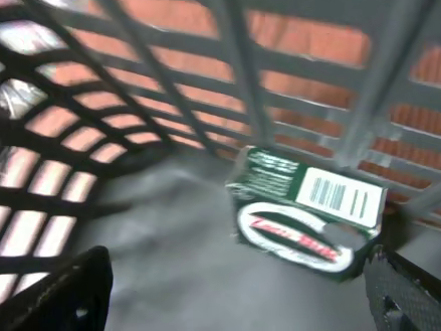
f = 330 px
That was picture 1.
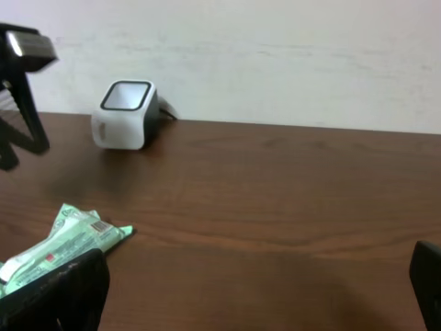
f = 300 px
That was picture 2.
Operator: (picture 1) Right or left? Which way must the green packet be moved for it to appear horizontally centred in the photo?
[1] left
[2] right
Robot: 1
